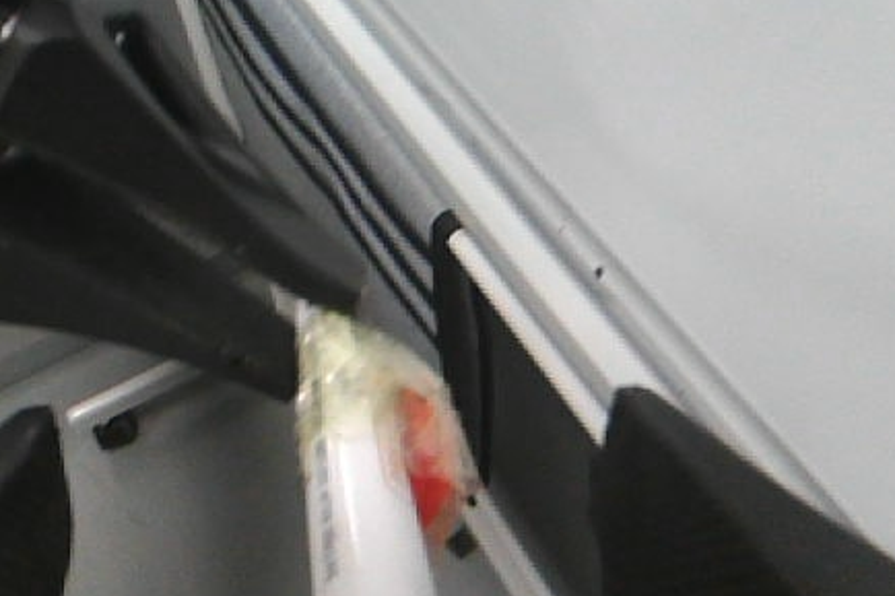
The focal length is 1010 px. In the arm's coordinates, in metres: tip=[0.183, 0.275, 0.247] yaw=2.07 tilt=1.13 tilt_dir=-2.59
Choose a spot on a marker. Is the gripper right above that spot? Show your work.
Marker: pixel (368, 549)
Going straight down, the gripper lands at: (349, 499)
Gap right in the picture ≈ 0.002 m
Gap up in the picture ≈ -0.008 m
Picture right, in the arm's axes = (cos(yaw), sin(yaw)) = (cos(2.07), sin(2.07)) = (-0.479, 0.878)
Picture up, in the arm's axes = (-sin(yaw), cos(yaw)) = (-0.878, -0.479)
Move = gap right * picture right + gap up * picture up = 0.002 * (-0.479, 0.878) + (-0.008) * (-0.878, -0.479) = (0.006, 0.006) m
Target = tip + move = (0.183, 0.275) + (0.006, 0.006) = (0.189, 0.281) m
Distance to move = sqrt(0.006^2 + 0.006^2) = 0.008 m
Lined up (within 0.02 m)? 0.008 < 0.02, so yes
